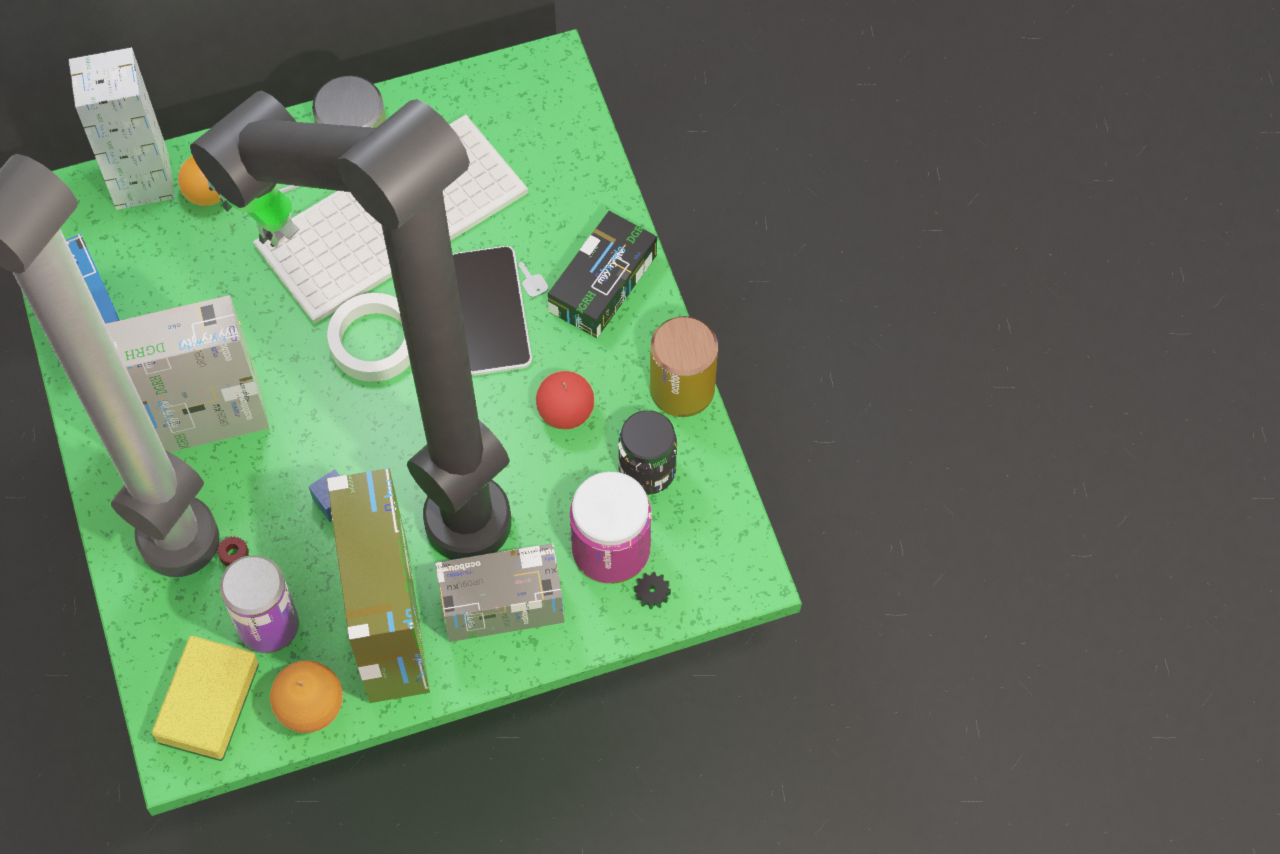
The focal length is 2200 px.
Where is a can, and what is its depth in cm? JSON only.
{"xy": [259, 603], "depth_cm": 225.4}
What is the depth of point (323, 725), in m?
2.289
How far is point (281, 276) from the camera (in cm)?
254.9
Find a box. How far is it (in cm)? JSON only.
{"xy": [122, 128], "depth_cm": 246.5}
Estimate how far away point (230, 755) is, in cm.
231.0
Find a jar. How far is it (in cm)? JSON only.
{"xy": [610, 527], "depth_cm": 229.7}
